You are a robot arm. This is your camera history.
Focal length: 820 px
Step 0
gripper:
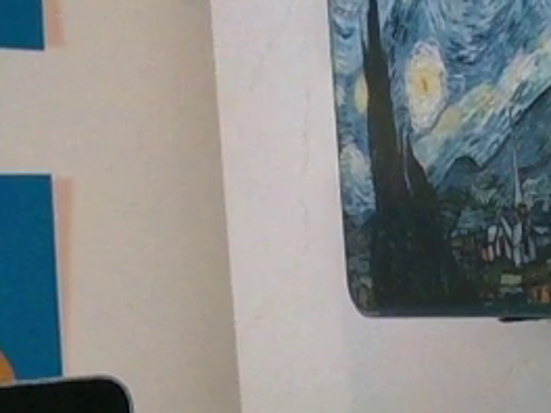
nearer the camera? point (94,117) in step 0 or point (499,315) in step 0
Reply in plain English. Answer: That would be point (499,315) in step 0.
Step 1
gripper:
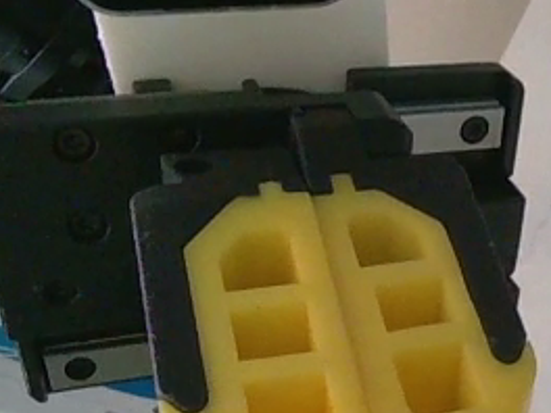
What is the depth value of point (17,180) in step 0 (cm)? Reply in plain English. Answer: I'd estimate 71.2 cm.
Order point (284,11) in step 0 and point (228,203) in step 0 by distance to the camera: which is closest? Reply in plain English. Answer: Going with point (284,11) in step 0.
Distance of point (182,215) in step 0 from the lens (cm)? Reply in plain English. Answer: The depth is 74.2 cm.
